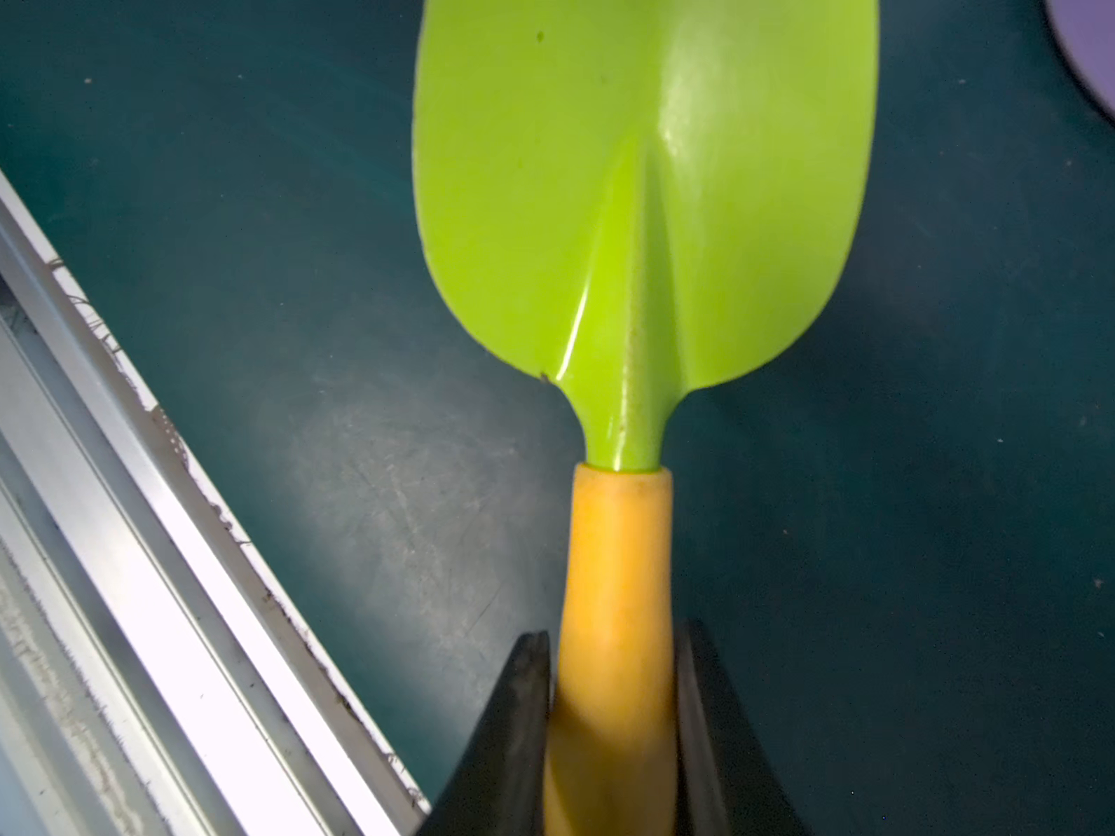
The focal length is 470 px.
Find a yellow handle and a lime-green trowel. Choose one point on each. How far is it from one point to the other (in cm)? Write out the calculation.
Yellow handle: pixel (610, 778), depth ≈ 7.0 cm
Lime-green trowel: pixel (642, 141), depth ≈ 8.4 cm
Gap in the image plane ≈ 9.5 cm
Depth gap = 8.4 - 7.0 = 1.4 cm
Straight-line distance = sqrt(gap in the image plane^2 + depth gap^2) = sqrt(9.5^2 + 1.4^2) = 9.6 cm
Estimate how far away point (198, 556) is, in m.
0.165
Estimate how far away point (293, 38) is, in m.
0.193
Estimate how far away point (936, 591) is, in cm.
15.7
